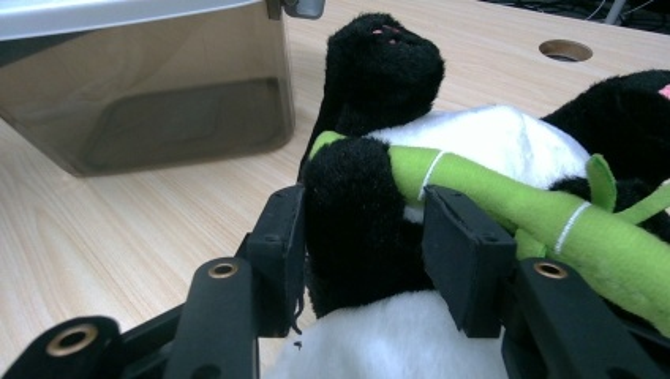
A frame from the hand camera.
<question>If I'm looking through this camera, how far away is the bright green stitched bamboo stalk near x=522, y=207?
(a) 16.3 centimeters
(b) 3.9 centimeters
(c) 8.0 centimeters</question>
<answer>(c) 8.0 centimeters</answer>
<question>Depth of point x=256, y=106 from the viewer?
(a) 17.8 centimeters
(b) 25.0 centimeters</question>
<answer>(b) 25.0 centimeters</answer>
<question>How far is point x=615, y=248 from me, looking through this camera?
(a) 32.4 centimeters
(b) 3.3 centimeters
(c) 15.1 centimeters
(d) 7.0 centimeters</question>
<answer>(d) 7.0 centimeters</answer>
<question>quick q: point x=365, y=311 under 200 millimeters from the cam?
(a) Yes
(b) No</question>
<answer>(a) Yes</answer>
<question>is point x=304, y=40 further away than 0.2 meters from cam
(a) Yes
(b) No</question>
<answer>(a) Yes</answer>
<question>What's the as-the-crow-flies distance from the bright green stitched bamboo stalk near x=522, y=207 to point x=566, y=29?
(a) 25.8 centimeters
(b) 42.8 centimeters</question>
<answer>(b) 42.8 centimeters</answer>
